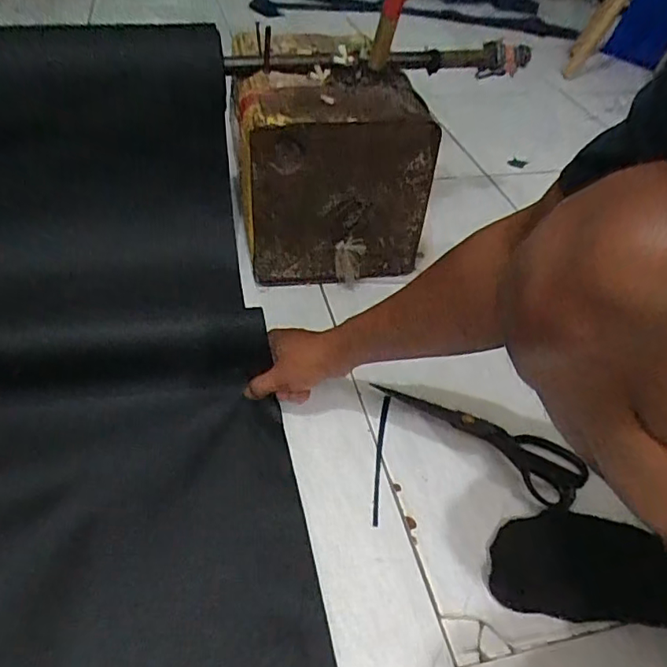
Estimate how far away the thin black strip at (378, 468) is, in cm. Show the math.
Edges: (385, 394), (373, 526)
True size: about 14.3 cm
Size in pixels = sqrt((385 - 373)^2 + (526 - 394)^2) = 133 px
Focal length: about 570 px
Distance from the camera = focal length * true size / size in pixels = 570 * 14.3 / 133 = 61.3 cm
